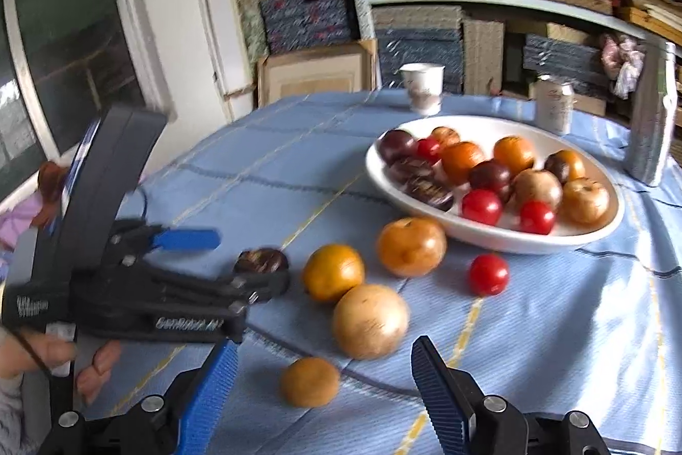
Question: The small tan round fruit at x=370, y=319 — how wide is it in reality?
Answer: about 4.1 cm

Question: Quick check: width of the round brown fruit at x=410, y=246?
Answer: about 4.6 cm

Question: The small tan round fruit at x=370, y=319 and the round brown fruit at x=410, y=246: which one is nearer to the camera?
Answer: the small tan round fruit

Question: What depth does the camera see the cherry tomato at x=537, y=218 at?
Answer: about 18.9 cm

